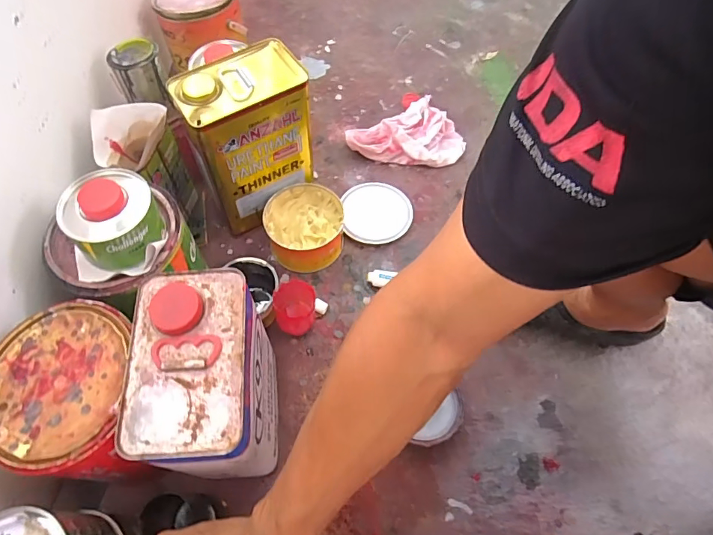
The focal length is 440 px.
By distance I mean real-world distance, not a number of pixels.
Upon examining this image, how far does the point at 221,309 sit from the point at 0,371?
0.240 m

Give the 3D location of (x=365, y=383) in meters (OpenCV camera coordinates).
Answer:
(0.004, 0.079, 0.305)

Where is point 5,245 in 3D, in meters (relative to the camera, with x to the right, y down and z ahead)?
(-0.395, -0.025, 0.451)

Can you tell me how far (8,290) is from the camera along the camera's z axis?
445 millimetres

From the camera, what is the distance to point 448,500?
56.4 centimetres

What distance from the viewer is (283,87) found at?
56.1 centimetres

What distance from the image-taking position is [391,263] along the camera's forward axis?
0.719m

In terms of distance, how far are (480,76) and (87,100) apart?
28.33 inches

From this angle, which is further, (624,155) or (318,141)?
(318,141)

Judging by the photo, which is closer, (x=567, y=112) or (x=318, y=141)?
(x=567, y=112)

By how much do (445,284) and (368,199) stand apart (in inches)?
20.05

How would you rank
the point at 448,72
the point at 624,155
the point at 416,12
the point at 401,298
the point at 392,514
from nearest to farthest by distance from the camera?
the point at 624,155
the point at 401,298
the point at 392,514
the point at 448,72
the point at 416,12

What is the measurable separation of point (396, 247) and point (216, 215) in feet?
1.030

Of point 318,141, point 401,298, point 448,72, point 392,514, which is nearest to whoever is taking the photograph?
point 401,298

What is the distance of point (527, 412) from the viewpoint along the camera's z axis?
616 millimetres

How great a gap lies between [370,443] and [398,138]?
590 mm

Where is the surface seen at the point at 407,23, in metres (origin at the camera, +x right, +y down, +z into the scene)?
(0.111, -0.560, 1.026)

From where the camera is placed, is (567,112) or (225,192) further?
(225,192)

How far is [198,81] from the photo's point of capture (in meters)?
0.548

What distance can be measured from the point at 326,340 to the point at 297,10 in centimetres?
84.6

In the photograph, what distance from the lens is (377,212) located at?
738 millimetres

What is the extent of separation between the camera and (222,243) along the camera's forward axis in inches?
28.60

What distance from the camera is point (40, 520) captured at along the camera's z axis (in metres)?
0.336
